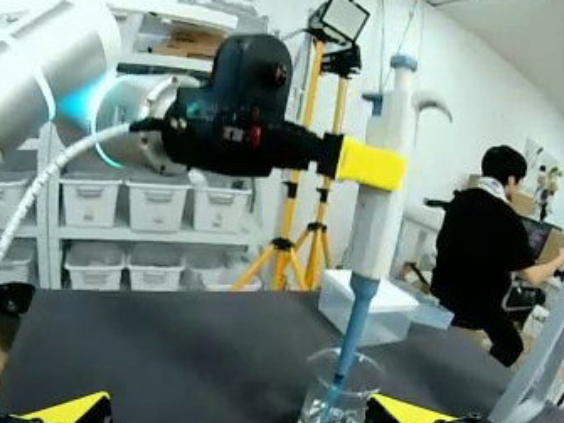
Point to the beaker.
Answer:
(335,406)

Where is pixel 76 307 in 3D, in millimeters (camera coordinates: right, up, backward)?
(-285, -126, -422)

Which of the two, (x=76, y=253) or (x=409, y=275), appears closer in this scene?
(x=76, y=253)

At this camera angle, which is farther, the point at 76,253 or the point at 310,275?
the point at 310,275

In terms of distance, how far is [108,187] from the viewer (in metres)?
1.480

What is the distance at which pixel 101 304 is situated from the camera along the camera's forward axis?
44.5 cm

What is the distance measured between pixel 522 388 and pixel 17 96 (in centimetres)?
52.8

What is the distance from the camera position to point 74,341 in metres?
0.344

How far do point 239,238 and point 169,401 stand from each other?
1.530m

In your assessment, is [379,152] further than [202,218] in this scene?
No

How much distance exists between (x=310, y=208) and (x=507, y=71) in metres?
2.913

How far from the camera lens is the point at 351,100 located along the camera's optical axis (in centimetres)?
244.1

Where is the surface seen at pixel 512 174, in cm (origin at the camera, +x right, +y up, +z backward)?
(103.1, 21.0, -134.8)

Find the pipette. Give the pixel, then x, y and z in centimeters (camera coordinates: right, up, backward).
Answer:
(377, 201), at (6.0, 0.8, -21.6)

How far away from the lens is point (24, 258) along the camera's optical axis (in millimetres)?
1418

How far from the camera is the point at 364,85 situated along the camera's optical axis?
2461 mm

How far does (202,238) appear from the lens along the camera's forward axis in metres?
1.739

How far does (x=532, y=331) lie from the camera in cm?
253.7

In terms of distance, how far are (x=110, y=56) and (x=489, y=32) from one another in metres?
3.672
